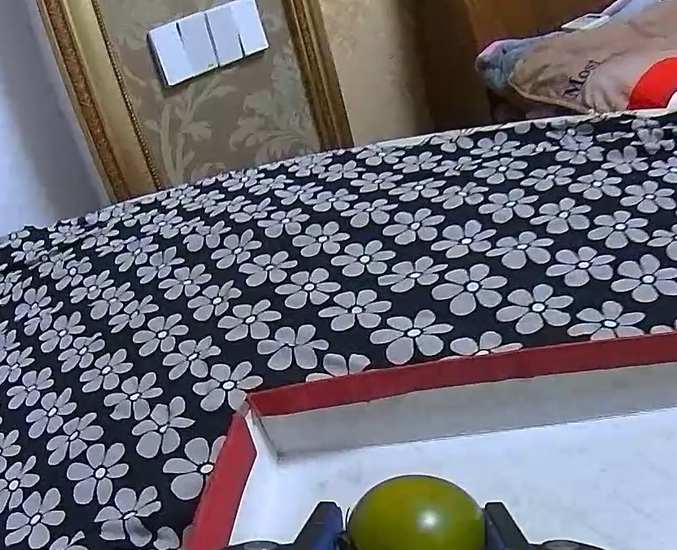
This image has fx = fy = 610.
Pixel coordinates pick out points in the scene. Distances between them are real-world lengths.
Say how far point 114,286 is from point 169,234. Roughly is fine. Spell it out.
six centimetres
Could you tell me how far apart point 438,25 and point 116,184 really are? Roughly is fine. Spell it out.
sixty-four centimetres
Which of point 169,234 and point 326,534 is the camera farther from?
point 169,234
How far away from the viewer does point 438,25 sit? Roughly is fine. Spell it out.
one hundred seven centimetres
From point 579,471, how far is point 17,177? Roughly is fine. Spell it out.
eighty-eight centimetres
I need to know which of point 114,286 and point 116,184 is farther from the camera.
point 116,184
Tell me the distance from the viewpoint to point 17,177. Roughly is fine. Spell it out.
eighty-three centimetres
